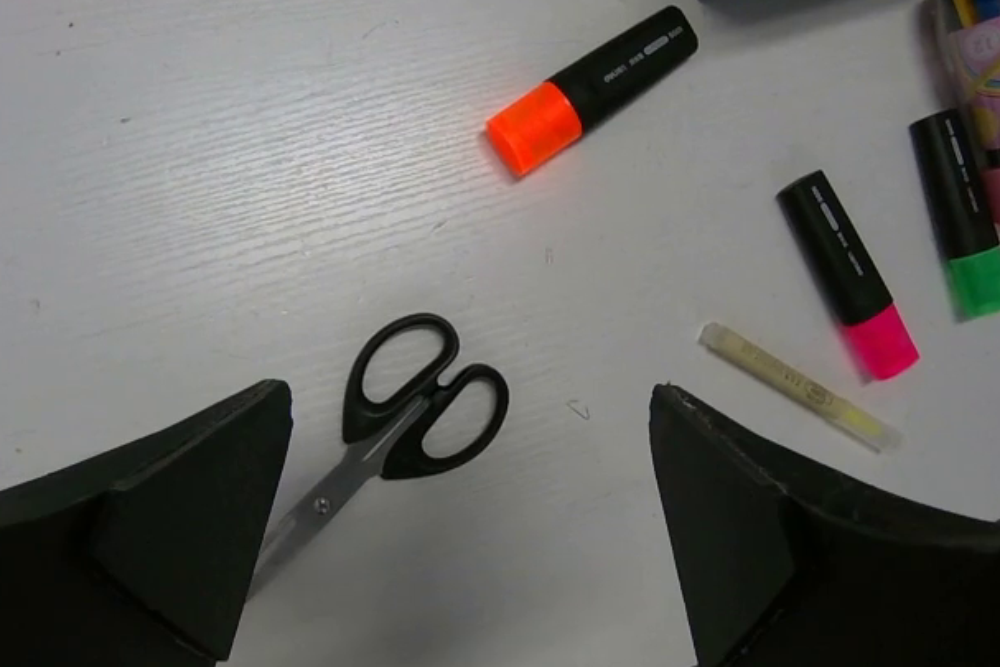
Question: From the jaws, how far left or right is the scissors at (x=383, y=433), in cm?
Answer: I'd say 3.8 cm to the left.

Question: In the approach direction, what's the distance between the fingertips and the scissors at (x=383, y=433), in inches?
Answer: 1.9 in or so.

